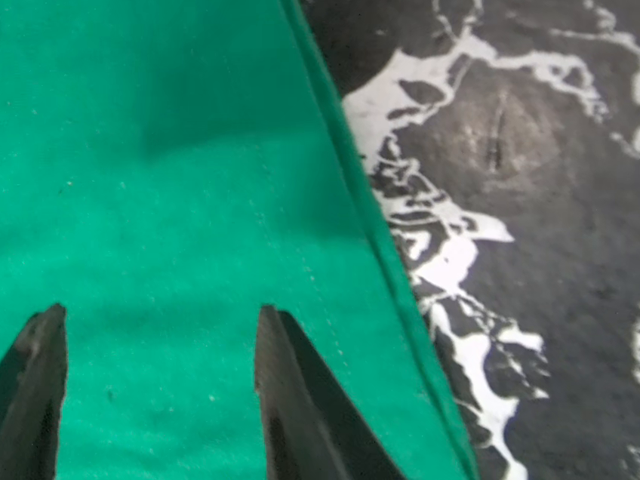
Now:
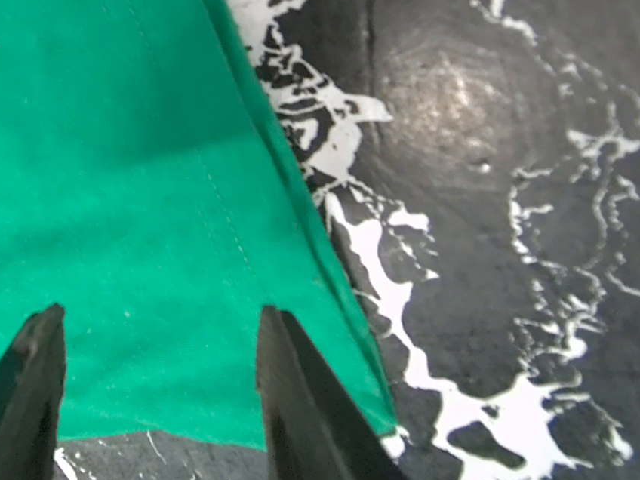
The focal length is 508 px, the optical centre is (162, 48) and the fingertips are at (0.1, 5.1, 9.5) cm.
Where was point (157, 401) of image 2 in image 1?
out of view
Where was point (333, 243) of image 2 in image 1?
[436, 353]
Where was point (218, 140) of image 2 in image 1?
[323, 243]
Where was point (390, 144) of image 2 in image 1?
[507, 263]
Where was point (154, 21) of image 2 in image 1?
[264, 123]
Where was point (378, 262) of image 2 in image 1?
[482, 375]
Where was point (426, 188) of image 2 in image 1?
[542, 310]
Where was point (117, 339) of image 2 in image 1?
[199, 420]
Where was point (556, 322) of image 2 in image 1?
out of view
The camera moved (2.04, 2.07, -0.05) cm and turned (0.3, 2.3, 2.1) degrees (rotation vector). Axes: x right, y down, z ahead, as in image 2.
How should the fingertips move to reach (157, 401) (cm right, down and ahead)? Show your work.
Same point in image 1: out of view, so can't triangulate
Estimated depth ≈ 14.7 cm
Right of the camera ≈ -0.1 cm
Down from the camera ≈ 9.5 cm
Offset = (right, down, depth) - fingertips = (-0.1, 9.5, 14.7) - (0.1, 5.1, 9.5) = (-0.2, 4.4, 5.2) cm
Would closing now pinch that exact spot? no
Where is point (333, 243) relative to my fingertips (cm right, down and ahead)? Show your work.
Same point in image 1: (436, 353)
Lens distortion: small, but non-square pixels can throw off triangulation
Estimated depth ≈ 12.0 cm
Right of the camera ≈ 4.1 cm
Down from the camera ≈ 4.3 cm
Offset = (right, down, depth) - fingertips = (4.1, 4.3, 12.0) - (0.1, 5.1, 9.5) = (4.0, -0.8, 2.5) cm
Would closing now pinch that exact spot? no
